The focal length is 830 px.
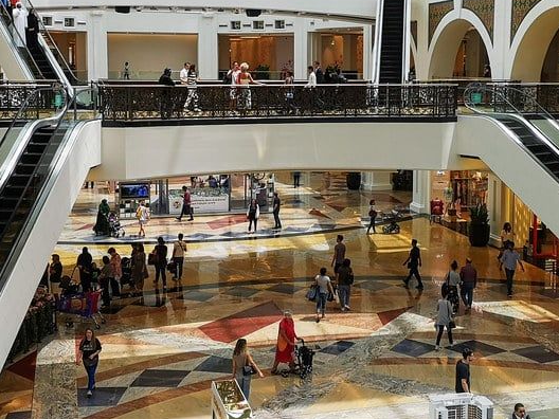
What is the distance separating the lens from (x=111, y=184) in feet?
109

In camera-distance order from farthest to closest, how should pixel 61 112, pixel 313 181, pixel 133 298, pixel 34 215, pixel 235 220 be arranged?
pixel 313 181
pixel 235 220
pixel 133 298
pixel 61 112
pixel 34 215

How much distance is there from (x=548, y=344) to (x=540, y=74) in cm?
1083

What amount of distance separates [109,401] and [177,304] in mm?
5163

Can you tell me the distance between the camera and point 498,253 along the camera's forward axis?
22.9 metres

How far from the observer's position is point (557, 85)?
1751 cm

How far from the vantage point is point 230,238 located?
24.4m

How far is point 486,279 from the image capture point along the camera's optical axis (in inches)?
780

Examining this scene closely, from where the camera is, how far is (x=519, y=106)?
16.5 metres

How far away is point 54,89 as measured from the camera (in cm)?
1516

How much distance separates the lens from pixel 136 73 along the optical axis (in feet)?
131

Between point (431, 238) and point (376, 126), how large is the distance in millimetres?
8451

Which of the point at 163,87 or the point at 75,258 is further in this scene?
the point at 75,258

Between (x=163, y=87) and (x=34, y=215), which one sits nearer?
(x=34, y=215)

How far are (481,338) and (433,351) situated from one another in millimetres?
1259

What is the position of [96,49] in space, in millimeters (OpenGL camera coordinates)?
(-7245, 6368, -32794)

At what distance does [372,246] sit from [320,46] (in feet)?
66.0

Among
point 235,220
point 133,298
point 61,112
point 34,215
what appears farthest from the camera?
point 235,220

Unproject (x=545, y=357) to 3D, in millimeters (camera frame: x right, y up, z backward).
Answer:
(4572, -2521, -14416)

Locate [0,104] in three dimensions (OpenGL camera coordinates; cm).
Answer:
(-510, 193, -1525)

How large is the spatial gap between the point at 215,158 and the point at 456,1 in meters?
12.3

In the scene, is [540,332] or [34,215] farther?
[540,332]

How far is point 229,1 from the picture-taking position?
26600 millimetres
